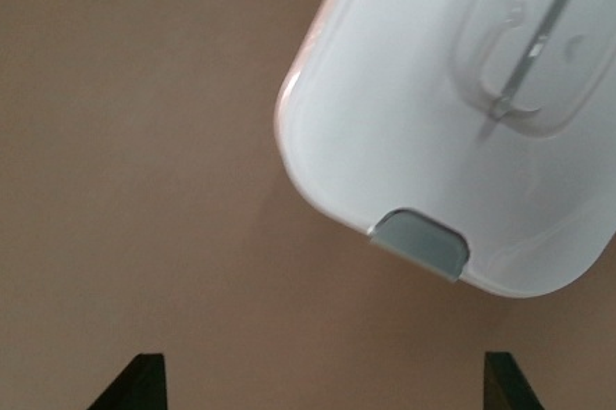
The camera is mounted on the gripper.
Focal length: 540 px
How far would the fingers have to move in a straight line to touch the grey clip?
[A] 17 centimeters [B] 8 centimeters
[A] 17 centimeters

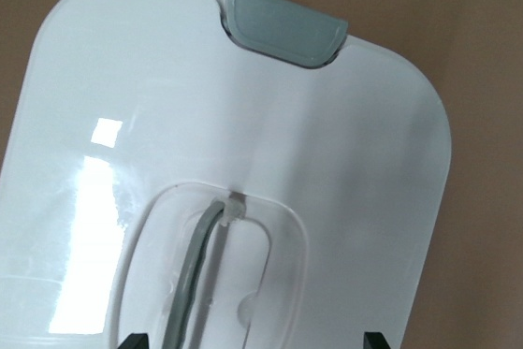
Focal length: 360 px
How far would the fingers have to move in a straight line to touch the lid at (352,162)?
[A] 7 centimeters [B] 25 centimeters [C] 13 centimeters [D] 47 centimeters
[C] 13 centimeters

